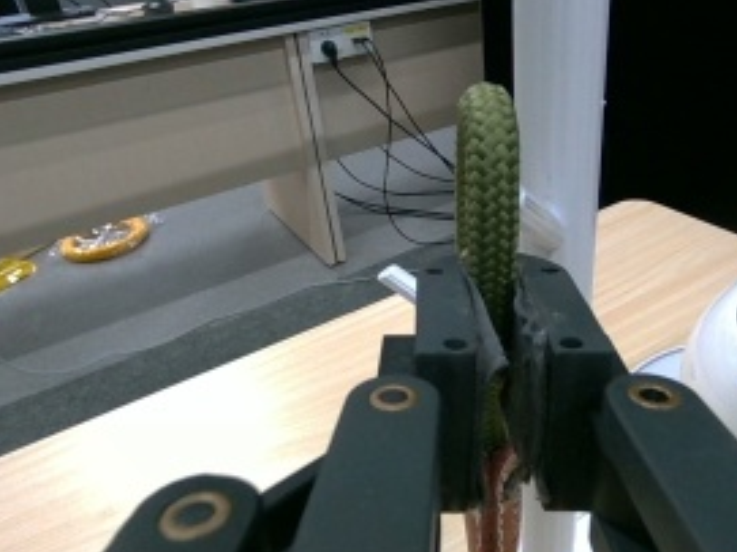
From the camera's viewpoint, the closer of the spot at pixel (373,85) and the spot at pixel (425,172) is the spot at pixel (373,85).
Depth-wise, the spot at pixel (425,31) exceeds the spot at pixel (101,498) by 4.1 ft.
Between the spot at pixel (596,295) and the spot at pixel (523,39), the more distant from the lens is the spot at pixel (596,295).
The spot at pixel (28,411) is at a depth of 4.9 ft.
